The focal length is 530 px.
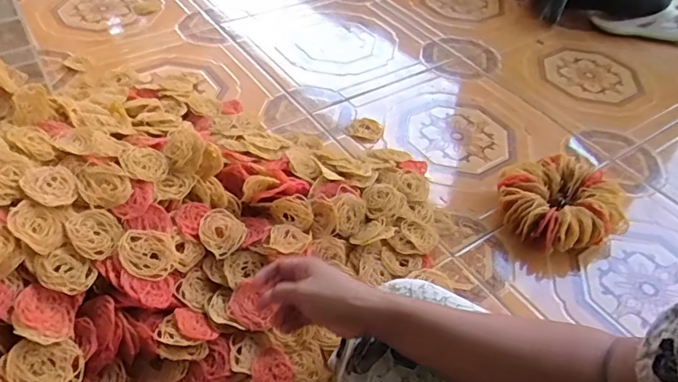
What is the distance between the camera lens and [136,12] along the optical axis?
127.0 cm

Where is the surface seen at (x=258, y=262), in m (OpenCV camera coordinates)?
(-0.106, 0.095, 0.694)

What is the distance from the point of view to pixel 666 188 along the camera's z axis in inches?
35.98

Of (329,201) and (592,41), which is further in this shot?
(592,41)

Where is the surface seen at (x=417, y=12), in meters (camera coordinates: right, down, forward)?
(0.197, -0.449, 1.326)

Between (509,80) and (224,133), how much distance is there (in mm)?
613

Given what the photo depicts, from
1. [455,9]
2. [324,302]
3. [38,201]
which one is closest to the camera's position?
[324,302]

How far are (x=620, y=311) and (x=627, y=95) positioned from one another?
21.76 inches

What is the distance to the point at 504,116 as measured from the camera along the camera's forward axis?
1022 mm

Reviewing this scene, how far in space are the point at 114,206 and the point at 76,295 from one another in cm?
11.6

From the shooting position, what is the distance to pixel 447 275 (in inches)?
29.41

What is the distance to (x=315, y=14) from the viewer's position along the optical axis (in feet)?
4.202

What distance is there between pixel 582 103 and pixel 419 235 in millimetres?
537

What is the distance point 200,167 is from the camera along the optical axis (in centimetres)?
72.7

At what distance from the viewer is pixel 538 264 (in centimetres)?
78.8

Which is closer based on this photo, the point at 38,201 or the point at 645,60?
the point at 38,201

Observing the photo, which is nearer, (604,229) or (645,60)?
(604,229)

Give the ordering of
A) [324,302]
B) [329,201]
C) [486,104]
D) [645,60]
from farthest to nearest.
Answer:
[645,60]
[486,104]
[329,201]
[324,302]

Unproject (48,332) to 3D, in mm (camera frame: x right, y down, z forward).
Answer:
(-299, 146, 542)

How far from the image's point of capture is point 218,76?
109.4 centimetres

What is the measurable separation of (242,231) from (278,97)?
0.425 m

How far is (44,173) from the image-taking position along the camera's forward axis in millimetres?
609

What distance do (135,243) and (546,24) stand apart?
3.612 feet
